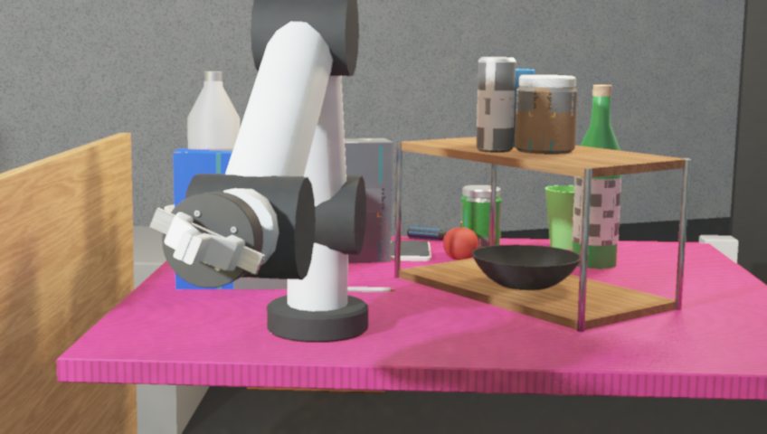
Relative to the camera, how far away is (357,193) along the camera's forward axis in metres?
1.385

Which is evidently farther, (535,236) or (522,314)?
(535,236)

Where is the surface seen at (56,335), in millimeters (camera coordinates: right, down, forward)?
(-498, 181, 1691)

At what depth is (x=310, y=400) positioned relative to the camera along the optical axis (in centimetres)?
310.4

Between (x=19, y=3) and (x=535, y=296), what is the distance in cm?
369.0

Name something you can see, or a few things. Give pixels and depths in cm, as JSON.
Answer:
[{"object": "bottle", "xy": [601, 191], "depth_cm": 182.0}, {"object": "can", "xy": [496, 104], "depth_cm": 157.3}]

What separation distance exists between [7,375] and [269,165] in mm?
616

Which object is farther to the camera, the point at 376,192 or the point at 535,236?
the point at 535,236

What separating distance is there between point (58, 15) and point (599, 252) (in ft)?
11.540

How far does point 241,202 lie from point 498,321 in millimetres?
635

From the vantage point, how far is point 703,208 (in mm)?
6259

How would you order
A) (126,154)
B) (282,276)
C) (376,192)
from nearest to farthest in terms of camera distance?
(282,276), (376,192), (126,154)

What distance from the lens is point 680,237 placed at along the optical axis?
1561mm

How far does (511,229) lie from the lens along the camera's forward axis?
579.3 centimetres

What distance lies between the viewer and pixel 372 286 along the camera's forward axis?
1.696m

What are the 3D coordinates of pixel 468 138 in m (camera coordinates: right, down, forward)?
(0.138, -0.126, 1.789)

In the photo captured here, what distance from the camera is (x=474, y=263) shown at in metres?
1.811

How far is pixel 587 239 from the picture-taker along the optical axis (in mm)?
1434
